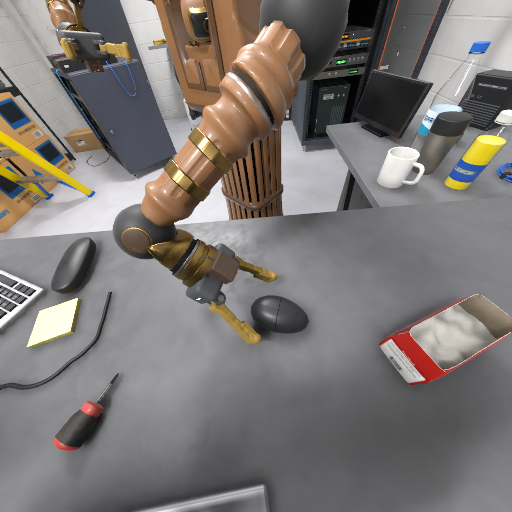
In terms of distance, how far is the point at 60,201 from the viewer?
212.0cm

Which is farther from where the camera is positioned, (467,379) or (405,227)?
(405,227)

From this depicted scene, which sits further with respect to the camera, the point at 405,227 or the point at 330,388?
the point at 405,227

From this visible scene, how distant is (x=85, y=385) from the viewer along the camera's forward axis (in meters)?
0.320

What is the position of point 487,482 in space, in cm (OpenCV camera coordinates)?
(26.4, 25.9, 22.1)

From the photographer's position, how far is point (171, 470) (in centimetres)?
25.0

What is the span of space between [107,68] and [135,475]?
2.598 meters

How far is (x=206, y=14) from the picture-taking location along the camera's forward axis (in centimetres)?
42.3

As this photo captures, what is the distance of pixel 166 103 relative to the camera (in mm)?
3343

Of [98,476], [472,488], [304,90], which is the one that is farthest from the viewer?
[304,90]

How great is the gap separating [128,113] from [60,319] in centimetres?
230.7

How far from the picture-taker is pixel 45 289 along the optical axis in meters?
0.452

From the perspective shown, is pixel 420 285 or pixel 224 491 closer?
pixel 224 491

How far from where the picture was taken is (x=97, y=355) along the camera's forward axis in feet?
1.143

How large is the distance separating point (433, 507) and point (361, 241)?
39.5 centimetres

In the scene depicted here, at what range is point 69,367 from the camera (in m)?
0.340

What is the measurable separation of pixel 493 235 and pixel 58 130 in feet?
15.779

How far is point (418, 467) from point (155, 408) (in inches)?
13.90

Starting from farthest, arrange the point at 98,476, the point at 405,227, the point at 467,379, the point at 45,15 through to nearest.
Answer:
the point at 45,15 > the point at 405,227 > the point at 467,379 > the point at 98,476

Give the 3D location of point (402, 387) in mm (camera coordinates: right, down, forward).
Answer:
(212, 190, 280)

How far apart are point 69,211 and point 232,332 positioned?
255.1 cm

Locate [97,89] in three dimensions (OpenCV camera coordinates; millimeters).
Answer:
(-1374, -1443, 1675)

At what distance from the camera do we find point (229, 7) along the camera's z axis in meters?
0.389
